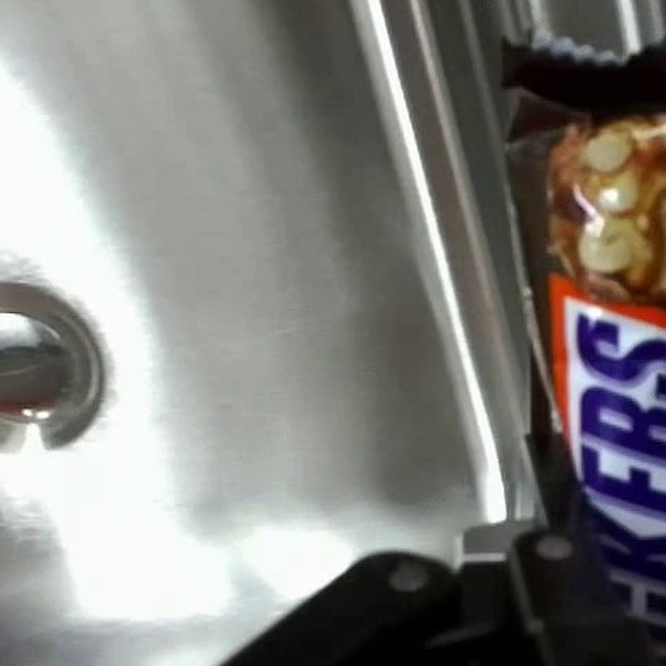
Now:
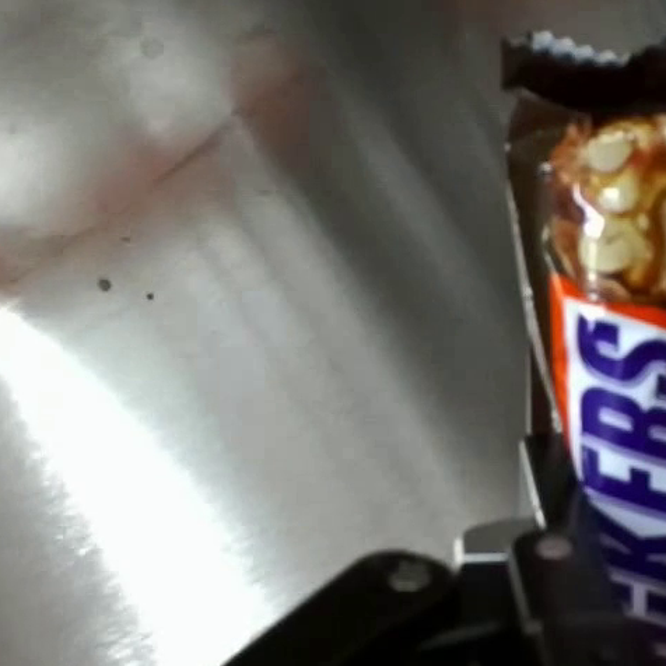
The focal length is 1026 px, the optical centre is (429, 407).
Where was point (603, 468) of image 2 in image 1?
moved
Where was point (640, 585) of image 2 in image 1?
moved
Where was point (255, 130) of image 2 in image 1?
out of view
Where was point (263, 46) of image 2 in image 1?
out of view
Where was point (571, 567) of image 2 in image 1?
on the gripper
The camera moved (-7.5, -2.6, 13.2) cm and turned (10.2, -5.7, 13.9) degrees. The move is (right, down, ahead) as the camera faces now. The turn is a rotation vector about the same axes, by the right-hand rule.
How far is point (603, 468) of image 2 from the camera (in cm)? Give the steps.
Same point in image 1: it moved, so can't triangulate
Estimated depth ≈ 14.7 cm
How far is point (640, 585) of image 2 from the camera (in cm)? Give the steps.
Same point in image 1: it moved, so can't triangulate
Estimated depth ≈ 14.7 cm
